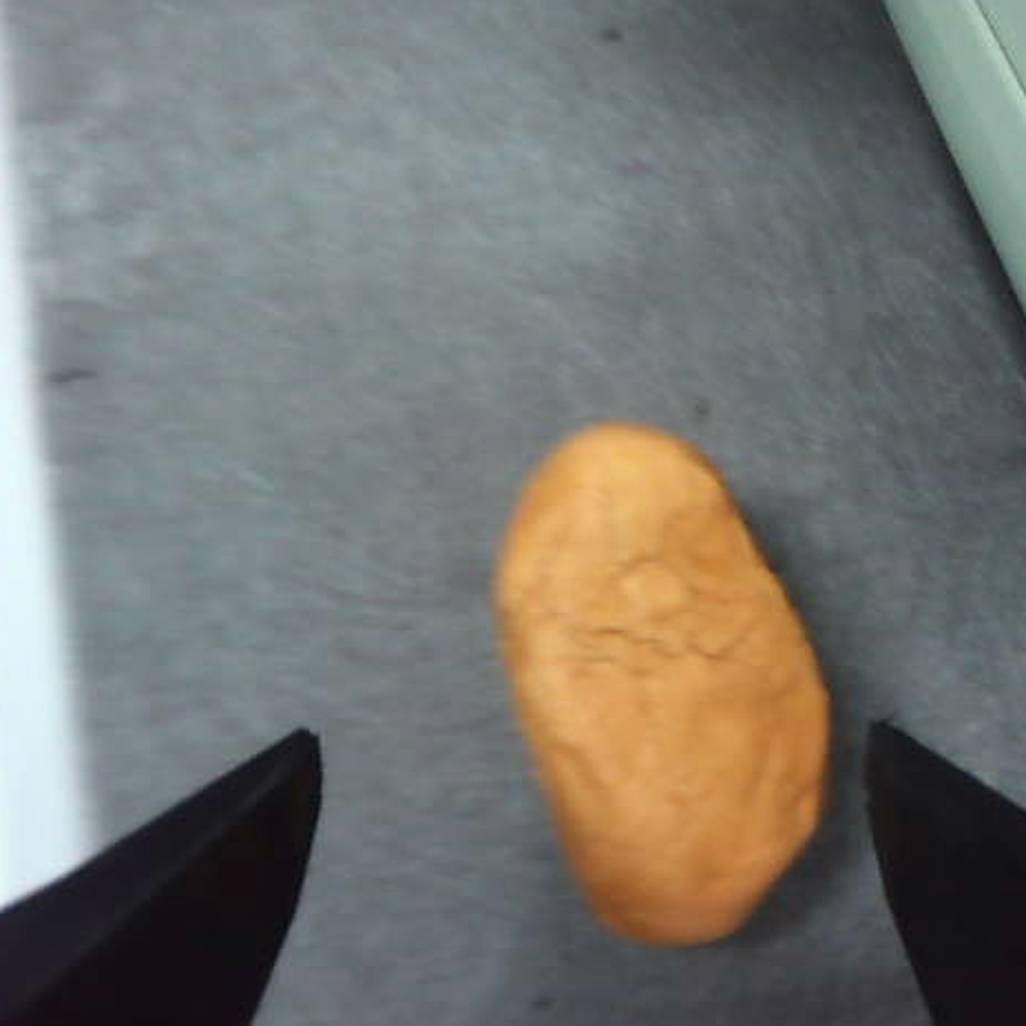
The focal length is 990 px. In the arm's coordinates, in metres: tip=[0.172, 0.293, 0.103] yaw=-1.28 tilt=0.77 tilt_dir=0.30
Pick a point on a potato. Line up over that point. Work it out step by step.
Potato: at (664, 675)
Spot straight below the gripper: (599, 798)
Error right in the image ≈ 0.011 m
Error up in the image ≈ 0.019 m
Image right, in the arm's axes = (cos(yaw), sin(yaw)) = (cos(-1.28), sin(-1.28)) = (0.287, -0.958)
Image up, in the arm's axes = (-sin(yaw), cos(yaw)) = (0.958, 0.287)
Move = error right · image right + error up · image up = 0.011 · (0.287, -0.958) + 0.019 · (0.958, 0.287) = (0.021, -0.005) m
New position = tip + move = (0.172, 0.293) + (0.021, -0.005) = (0.193, 0.288) m
Distance to move = √(0.021² + (-0.005)²) = 0.022 m
Lined up before moving (within 0.02 m)? 0.022 ≥ 0.02, so no
